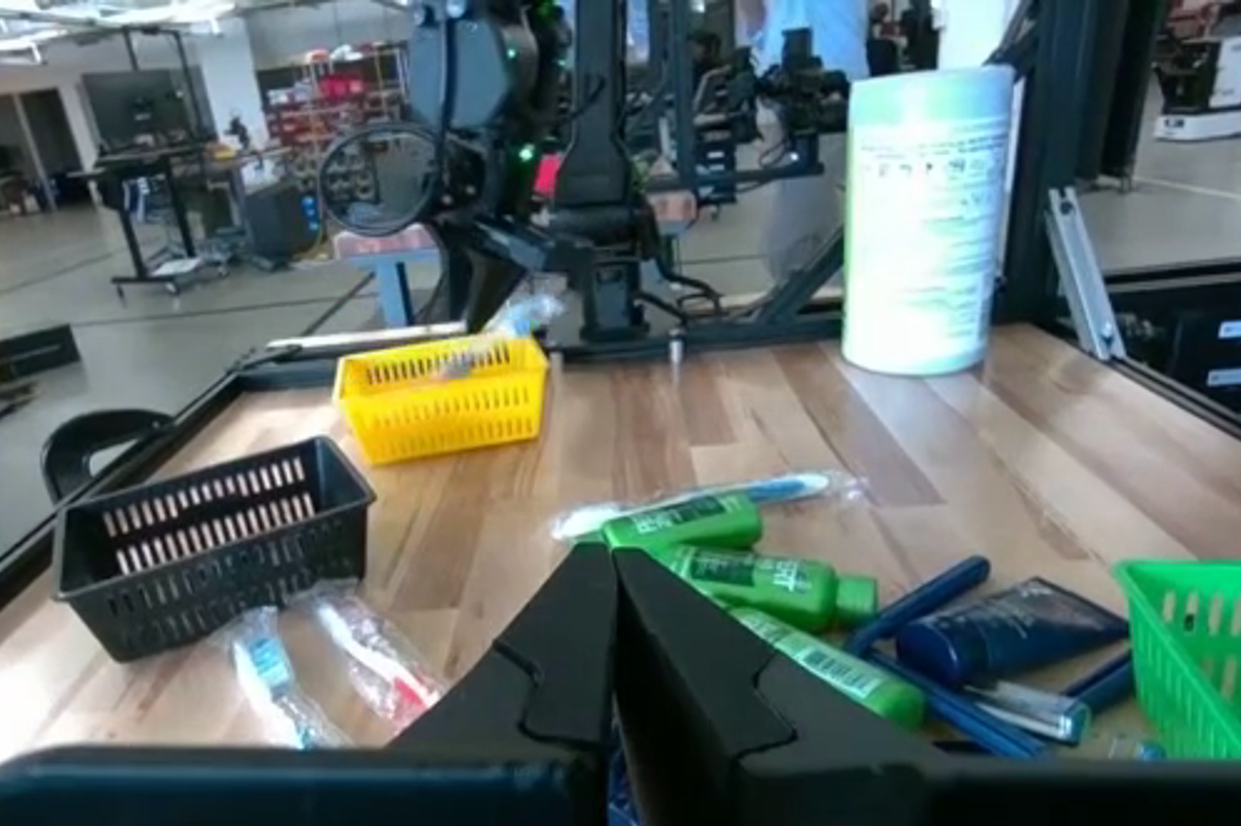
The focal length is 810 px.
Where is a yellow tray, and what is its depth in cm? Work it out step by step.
Pixel: (420, 415)
Edges: (343, 413), (545, 380)
Size in pixels = sqrt((545 - 343)^2 + (413 - 380)^2) = 205 px
Physical size ≈ 14.4 cm
Distance = focal length * physical size / size in pixels = 810 * 14.4 / 205 = 56.9 cm
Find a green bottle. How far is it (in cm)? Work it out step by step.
Pixel: (710, 520)
Edges: (605, 524), (759, 519)
Size in pixels = sqrt((759 - 605)^2 + (524 - 519)^2) = 154 px
Physical size ≈ 7.9 cm
Distance = focal length * physical size / size in pixels = 810 * 7.9 / 154 = 41.6 cm
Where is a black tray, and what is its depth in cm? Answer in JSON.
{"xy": [283, 540], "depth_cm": 41.0}
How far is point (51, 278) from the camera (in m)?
5.010
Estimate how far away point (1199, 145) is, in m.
4.690
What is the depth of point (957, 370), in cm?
62.5
